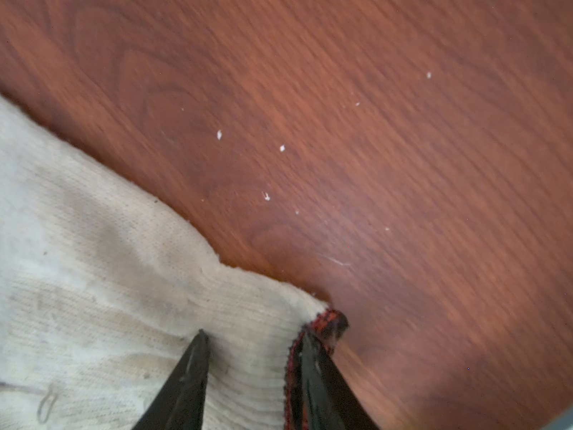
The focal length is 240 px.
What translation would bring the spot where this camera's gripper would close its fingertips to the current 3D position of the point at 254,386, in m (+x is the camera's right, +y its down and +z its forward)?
(-0.001, 0.011, -0.004)

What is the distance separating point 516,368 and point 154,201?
156mm

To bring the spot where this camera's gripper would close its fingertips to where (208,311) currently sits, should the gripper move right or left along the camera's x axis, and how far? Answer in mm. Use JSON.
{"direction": "left", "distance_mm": 19}

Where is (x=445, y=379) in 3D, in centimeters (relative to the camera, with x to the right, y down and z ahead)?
(6.4, 6.3, 10.9)

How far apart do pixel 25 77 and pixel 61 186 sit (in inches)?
1.53

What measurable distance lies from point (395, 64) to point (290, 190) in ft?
0.178

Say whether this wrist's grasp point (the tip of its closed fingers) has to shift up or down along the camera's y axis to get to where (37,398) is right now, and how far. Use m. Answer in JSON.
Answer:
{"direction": "down", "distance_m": 0.022}

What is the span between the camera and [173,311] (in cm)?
9.0

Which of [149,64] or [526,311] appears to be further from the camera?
[526,311]

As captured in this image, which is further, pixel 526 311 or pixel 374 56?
pixel 526 311

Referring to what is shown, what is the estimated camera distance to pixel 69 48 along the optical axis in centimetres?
7.6

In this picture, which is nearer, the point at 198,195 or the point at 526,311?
the point at 198,195

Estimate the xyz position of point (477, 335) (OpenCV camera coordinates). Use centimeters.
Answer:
(7.5, 4.5, 10.8)

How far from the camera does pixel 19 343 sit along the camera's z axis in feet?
0.266

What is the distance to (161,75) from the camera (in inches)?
3.18

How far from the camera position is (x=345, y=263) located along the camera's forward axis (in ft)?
0.320

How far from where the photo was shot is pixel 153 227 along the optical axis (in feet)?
0.282

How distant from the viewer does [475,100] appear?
9.4 cm

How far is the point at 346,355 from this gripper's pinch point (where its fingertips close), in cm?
3.6

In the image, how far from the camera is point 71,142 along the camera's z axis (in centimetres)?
8.0

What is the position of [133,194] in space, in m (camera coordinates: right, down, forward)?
(-0.058, -0.007, 0.084)

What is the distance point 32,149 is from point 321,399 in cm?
12.5

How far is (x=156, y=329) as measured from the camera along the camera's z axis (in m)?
0.090

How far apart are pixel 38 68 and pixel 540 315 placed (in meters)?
0.211
